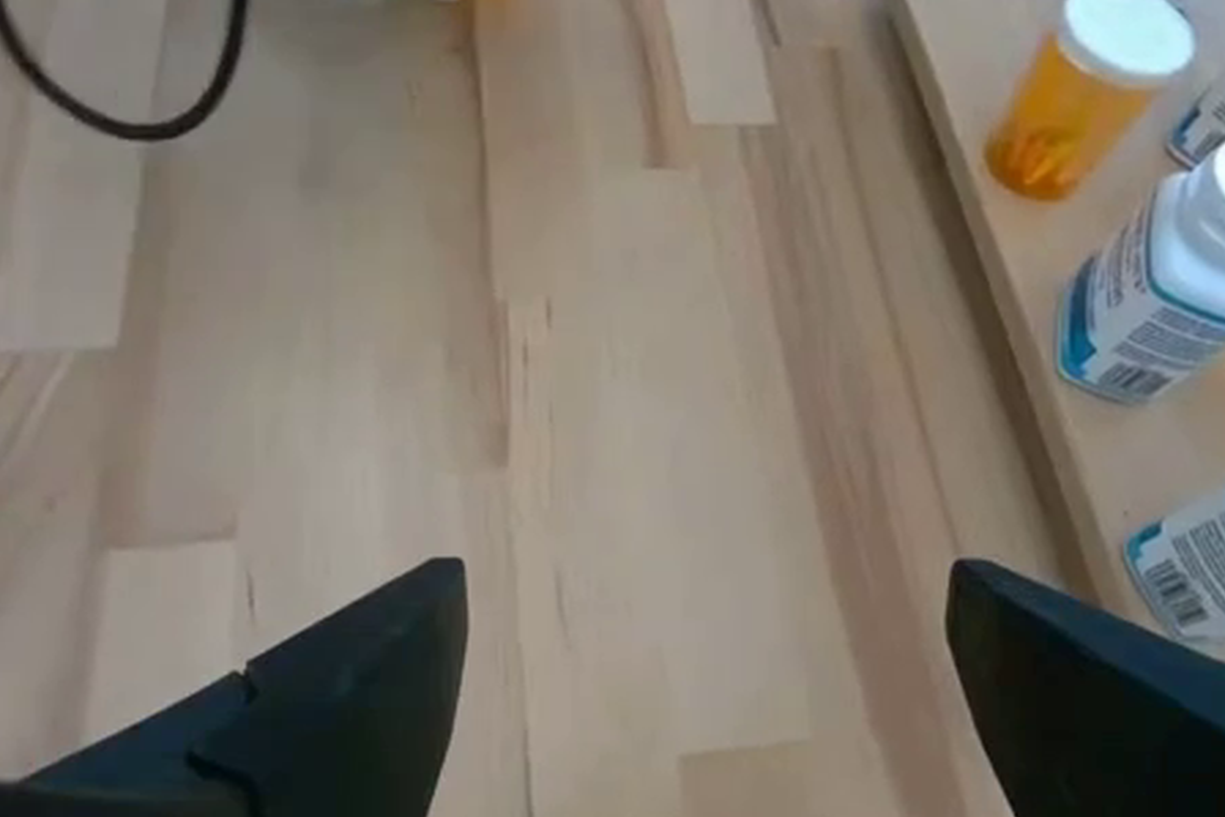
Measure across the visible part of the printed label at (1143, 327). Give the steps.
True size ~ 5.0 cm
Opposite edges: (1093, 256), (1179, 379)
Apparent size = sqrt((1179 - 1093)**2 + (379 - 256)**2) = 150 px
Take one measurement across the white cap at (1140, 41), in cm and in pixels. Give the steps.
True size ~ 4.5 cm
Opposite edges: (1063, 3), (1186, 64)
Apparent size = sqrt((1186 - 1063)**2 + (64 - 3)**2) = 137 px
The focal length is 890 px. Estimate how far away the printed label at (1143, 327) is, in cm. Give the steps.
Depth = focal length * true size / apparent size = 890 * 5.0 / 150 = 29.7 cm
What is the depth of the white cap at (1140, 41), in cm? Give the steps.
Depth = focal length * true size / apparent size = 890 * 4.5 / 137 = 29.2 cm
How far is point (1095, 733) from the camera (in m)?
0.078
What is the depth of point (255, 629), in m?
0.287
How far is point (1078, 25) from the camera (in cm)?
29.2
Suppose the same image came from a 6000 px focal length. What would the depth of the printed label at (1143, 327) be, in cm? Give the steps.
Depth = focal length * true size / apparent size = 6000 * 5.0 / 150 = 200.0 cm
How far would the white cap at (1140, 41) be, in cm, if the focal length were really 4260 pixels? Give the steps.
Depth = focal length * true size / apparent size = 4260 * 4.5 / 137 = 139.9 cm
